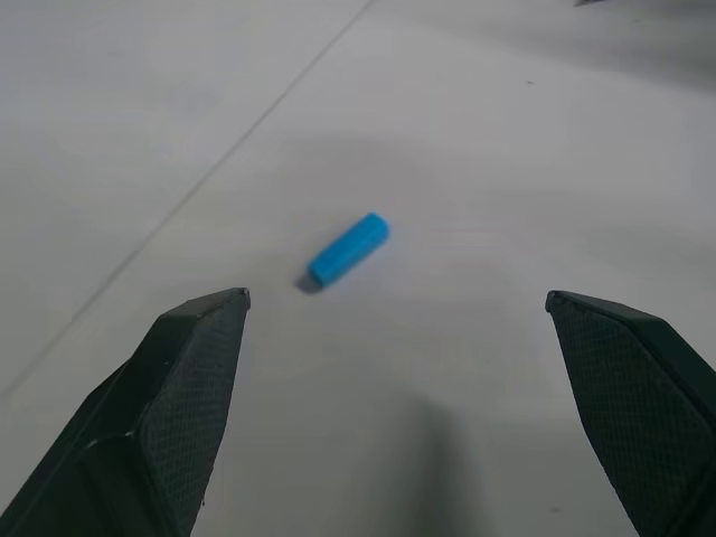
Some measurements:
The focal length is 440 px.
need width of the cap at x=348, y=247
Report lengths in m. 0.012 m
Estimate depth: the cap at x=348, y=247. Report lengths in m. 0.154 m
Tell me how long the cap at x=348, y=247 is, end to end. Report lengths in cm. 3.3 cm
